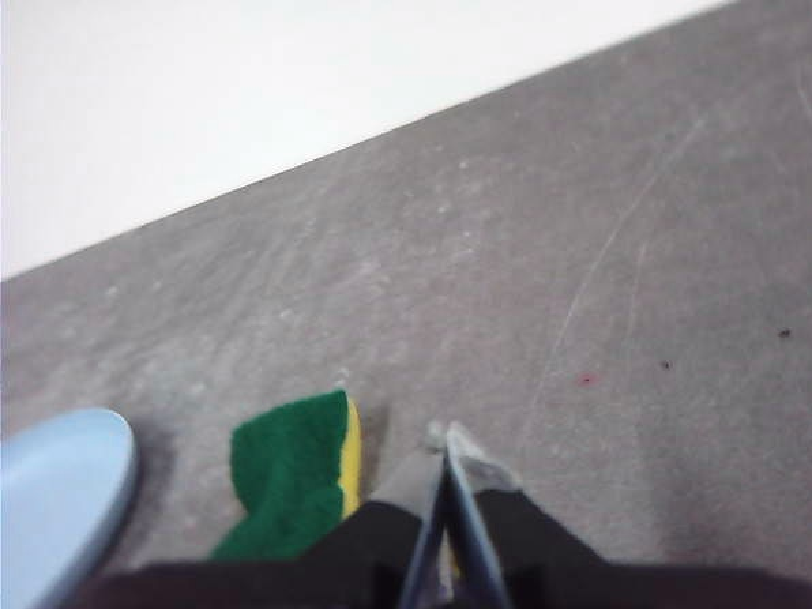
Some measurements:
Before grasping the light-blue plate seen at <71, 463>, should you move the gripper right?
no
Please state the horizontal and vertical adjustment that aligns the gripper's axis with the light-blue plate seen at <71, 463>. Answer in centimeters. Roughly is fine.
25 cm to the left; 17 cm down
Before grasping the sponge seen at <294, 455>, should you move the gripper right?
no
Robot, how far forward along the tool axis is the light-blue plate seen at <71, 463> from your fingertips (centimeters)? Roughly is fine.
~24 cm
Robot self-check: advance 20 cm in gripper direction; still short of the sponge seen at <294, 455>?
no
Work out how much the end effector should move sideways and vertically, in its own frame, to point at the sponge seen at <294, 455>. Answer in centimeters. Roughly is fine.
7 cm to the left; 9 cm down
